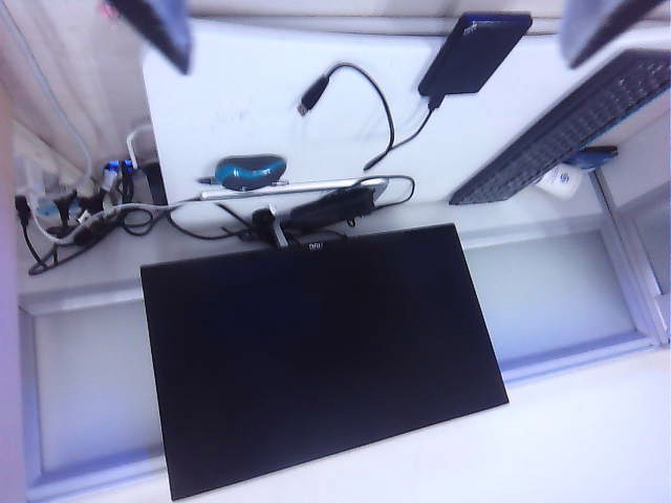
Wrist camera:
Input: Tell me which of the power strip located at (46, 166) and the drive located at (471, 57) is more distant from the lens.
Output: The power strip, by depth.
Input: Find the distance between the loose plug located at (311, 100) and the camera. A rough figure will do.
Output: Approximately 0.53 metres.
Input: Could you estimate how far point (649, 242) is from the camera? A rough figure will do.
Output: Looks like 1.03 metres.
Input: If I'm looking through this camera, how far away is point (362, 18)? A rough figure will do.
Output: It's about 0.52 metres away.
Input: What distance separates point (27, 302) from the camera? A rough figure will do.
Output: Somewhere near 0.75 metres.
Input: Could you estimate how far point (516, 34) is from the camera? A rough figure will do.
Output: 0.50 metres, roughly.
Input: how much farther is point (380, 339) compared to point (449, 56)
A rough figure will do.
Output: Close to 0.26 metres.
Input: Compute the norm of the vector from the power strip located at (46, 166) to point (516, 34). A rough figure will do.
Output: Somewhere around 0.57 metres.
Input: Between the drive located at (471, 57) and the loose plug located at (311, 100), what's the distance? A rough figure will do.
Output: About 0.18 metres apart.
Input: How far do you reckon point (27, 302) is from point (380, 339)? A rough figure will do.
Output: I get 0.56 metres.
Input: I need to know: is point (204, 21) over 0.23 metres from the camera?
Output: Yes
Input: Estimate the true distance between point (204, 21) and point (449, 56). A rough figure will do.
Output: The distance is about 0.25 metres.
